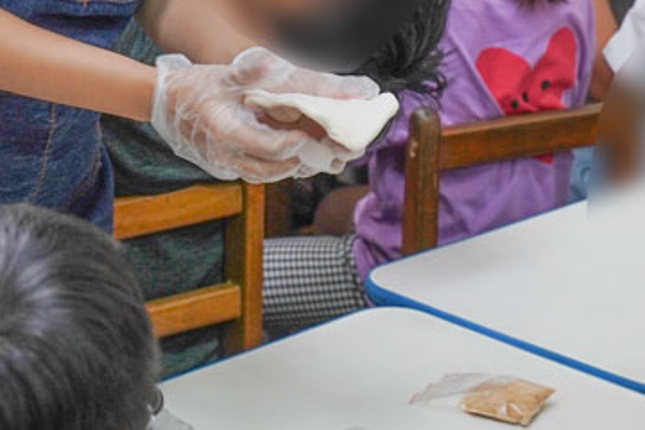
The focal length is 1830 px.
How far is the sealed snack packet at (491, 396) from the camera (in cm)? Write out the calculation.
Edge pixels: (430, 383), (546, 409)
Actual span ≈ 11.5 cm
Span in pixels = √((546 − 430)² + (409 − 383)²) = 119 px
Distance = focal length × actual span ÷ span in pixels = 1830 × 11.5 ÷ 119 = 176.8 cm
